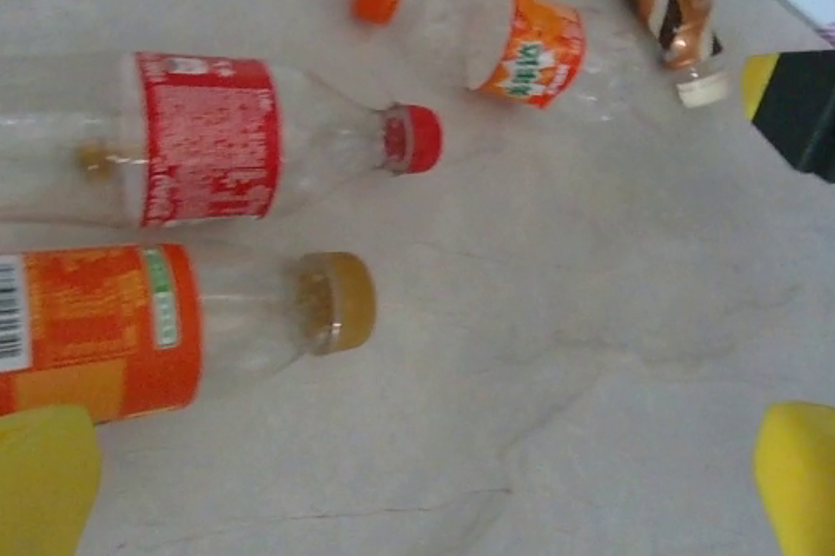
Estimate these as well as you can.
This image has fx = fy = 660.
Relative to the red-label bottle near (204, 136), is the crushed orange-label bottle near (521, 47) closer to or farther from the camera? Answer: farther
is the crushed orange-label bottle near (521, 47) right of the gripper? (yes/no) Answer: yes
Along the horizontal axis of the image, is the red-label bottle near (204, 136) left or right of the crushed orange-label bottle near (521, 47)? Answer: left
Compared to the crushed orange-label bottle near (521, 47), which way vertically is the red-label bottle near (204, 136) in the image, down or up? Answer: down
